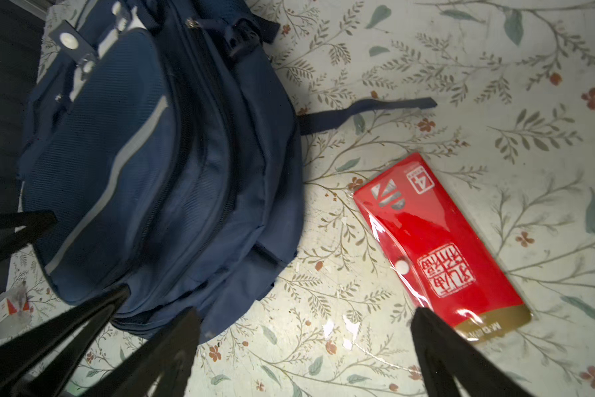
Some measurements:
Q: Toward which side of the frame must the student bag located at <138, 153> be moved to get to the red packet? Choose left or right.
A) left
B) right
A: B
Q: Is the red packet down or up from the student bag located at <138, 153>, going by the image?
A) up
B) down
A: B
